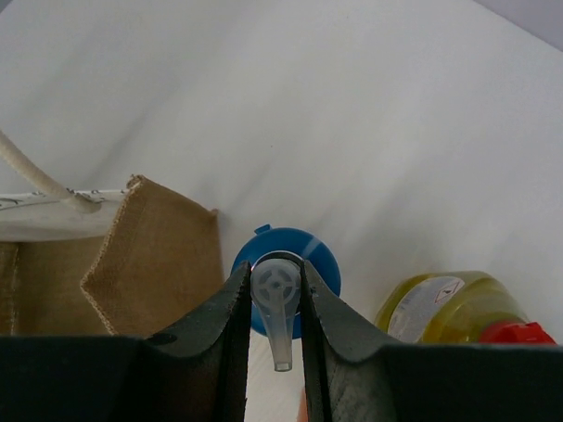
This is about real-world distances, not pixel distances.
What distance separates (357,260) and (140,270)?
0.641 feet

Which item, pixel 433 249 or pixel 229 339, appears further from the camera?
pixel 433 249

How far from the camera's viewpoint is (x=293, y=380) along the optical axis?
33.0 cm

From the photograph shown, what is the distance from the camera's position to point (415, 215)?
0.348 m

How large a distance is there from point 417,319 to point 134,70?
1.257 feet

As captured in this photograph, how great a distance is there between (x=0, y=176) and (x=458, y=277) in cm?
46.4

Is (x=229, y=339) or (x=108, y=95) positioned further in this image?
(x=108, y=95)

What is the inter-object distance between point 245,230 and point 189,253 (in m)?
0.070

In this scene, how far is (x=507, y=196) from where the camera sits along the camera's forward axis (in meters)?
0.343

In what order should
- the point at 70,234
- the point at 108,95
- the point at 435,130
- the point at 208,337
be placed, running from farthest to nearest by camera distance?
the point at 108,95
the point at 435,130
the point at 70,234
the point at 208,337

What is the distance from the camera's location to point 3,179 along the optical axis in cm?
39.8

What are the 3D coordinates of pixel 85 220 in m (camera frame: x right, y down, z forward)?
(-0.157, 0.008, 0.291)

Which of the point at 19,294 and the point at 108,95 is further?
the point at 108,95

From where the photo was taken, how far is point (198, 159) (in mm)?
381

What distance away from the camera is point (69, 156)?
1.299ft

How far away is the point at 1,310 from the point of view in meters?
0.341

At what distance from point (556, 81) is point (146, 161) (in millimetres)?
428

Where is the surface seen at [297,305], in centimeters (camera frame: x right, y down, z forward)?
(0.6, 3.7, 14.1)

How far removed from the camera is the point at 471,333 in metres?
0.164

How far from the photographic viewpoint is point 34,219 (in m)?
0.274

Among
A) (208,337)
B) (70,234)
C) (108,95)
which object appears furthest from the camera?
(108,95)

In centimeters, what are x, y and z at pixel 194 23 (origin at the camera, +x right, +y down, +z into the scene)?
(-9.9, -21.2, 41.3)

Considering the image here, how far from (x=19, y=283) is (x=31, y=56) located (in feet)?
0.861
